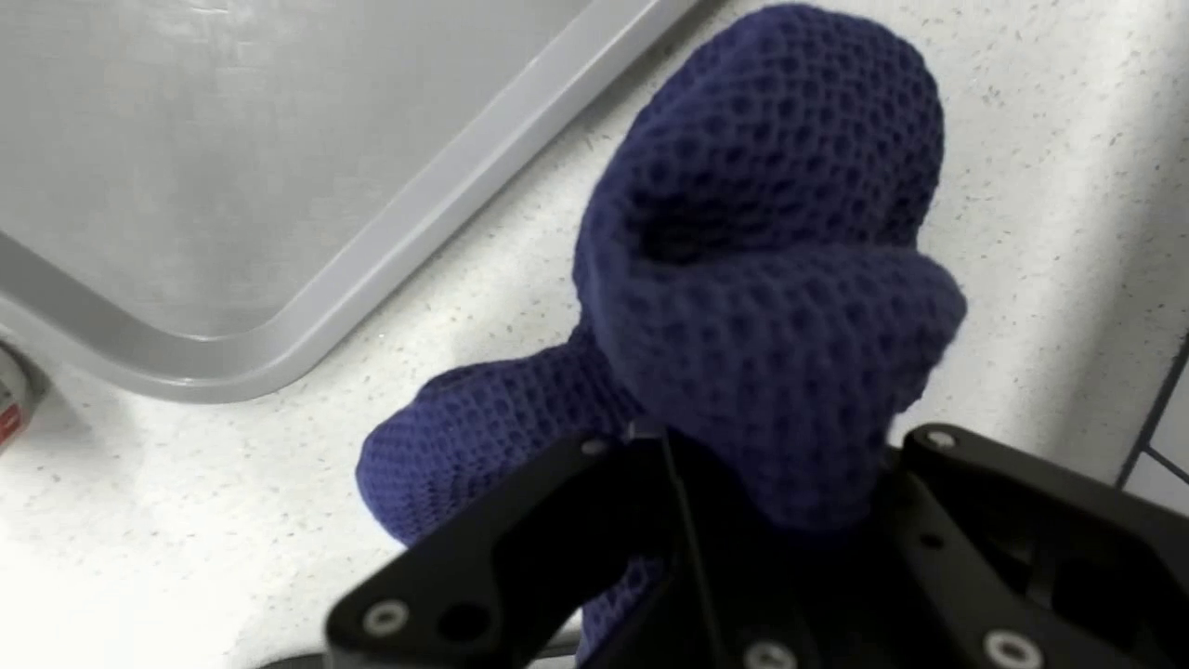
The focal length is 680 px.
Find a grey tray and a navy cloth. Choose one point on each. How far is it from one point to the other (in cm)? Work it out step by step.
Grey tray: at (257, 147), depth ≈ 22.8 cm
Navy cloth: at (774, 314), depth ≈ 9.6 cm
Offset in the image plane ≈ 15.2 cm
Depth offset = 22.8 − 9.6 = 13.2 cm
Total distance = √(offset in the image plane² + depth offset²) = √(15.2² + 13.2²) = 20.1 cm
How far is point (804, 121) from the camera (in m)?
0.105
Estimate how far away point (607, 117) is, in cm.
23.9
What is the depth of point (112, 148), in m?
0.222
